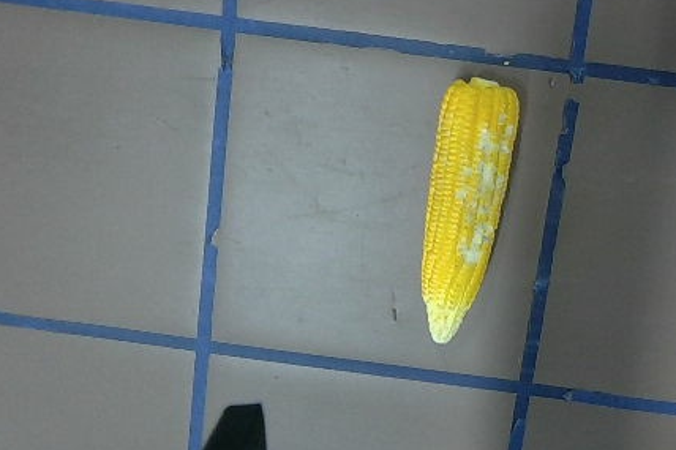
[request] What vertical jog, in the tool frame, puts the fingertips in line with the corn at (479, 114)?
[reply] 4.9 centimeters up
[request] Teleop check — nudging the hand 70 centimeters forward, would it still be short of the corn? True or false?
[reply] False
